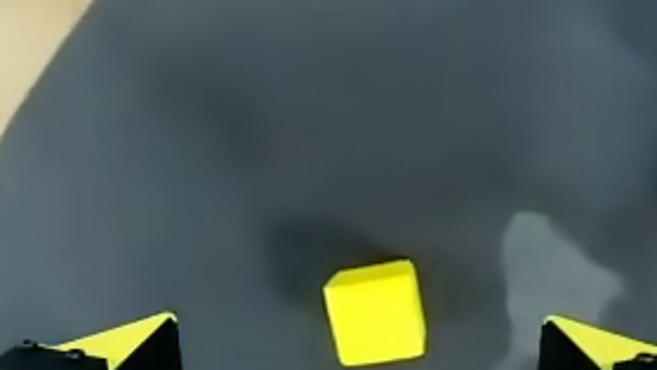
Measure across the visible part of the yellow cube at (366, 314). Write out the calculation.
Physical size: about 3.3 cm
Endpoints: (330, 321), (421, 306)
Size in pixels = sqrt((421 - 330)^2 + (321 - 306)^2) = 92 px
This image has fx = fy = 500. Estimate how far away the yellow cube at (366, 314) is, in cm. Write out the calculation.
Distance from the camera = focal length * physical size / size in pixels = 500 * 3.3 / 92 = 17.9 cm
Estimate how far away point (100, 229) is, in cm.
22.0
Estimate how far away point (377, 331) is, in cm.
16.8
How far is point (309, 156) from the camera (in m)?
0.205
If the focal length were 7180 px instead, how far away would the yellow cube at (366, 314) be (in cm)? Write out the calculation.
Distance from the camera = focal length * physical size / size in pixels = 7180 * 3.3 / 92 = 257.5 cm
